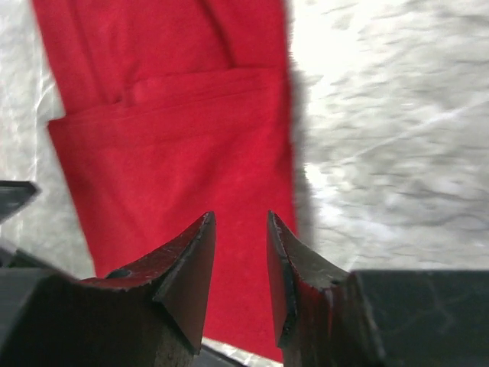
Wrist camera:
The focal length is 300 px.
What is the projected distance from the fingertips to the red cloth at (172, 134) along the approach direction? 3.4 in.
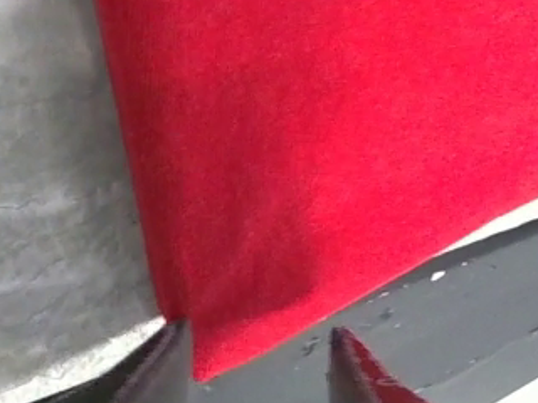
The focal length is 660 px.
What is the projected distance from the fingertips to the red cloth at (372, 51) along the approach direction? 1.4 in.
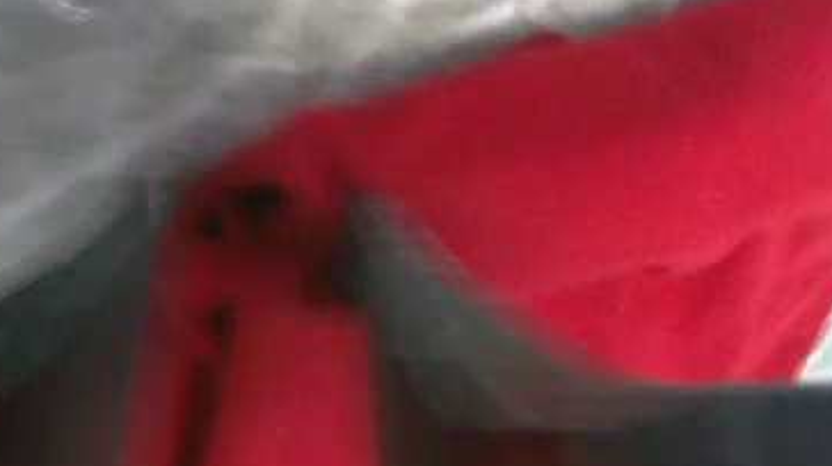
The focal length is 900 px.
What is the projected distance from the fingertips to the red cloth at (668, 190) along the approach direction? 1.1 in.
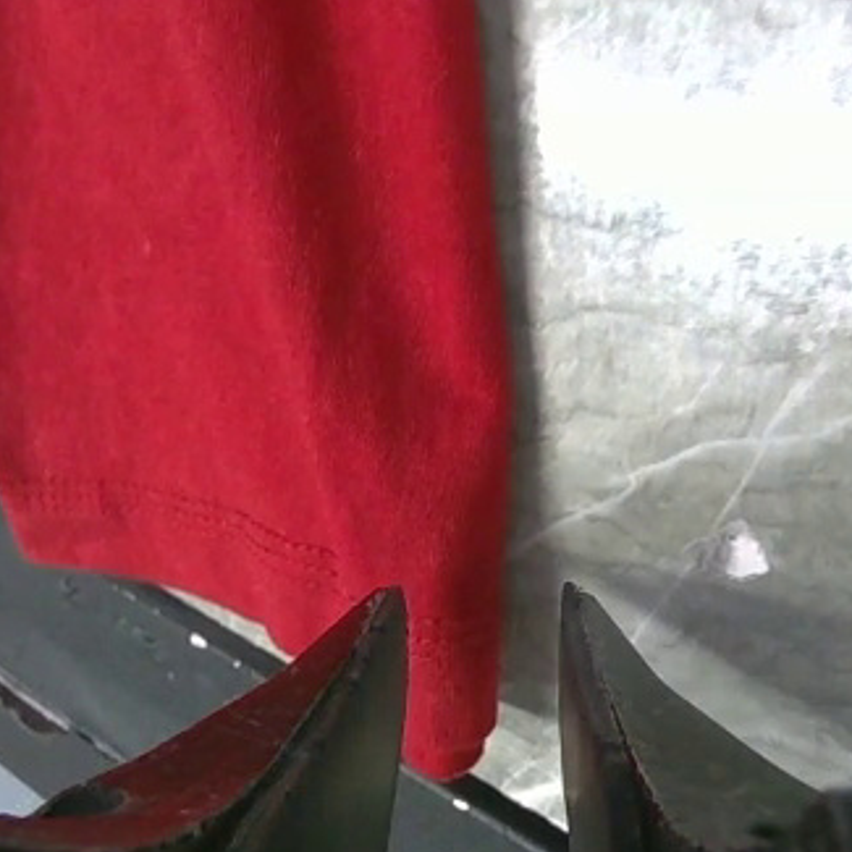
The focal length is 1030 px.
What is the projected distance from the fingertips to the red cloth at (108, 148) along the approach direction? 3.1 in.
